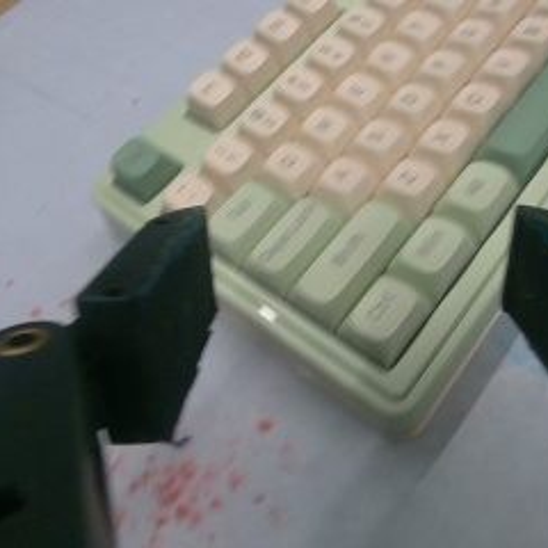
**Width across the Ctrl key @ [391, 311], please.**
Probably around 1.6cm.

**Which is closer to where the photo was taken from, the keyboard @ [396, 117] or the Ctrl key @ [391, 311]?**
Closer: the Ctrl key

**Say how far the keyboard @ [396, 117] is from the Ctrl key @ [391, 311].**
Roughly 7.2cm.

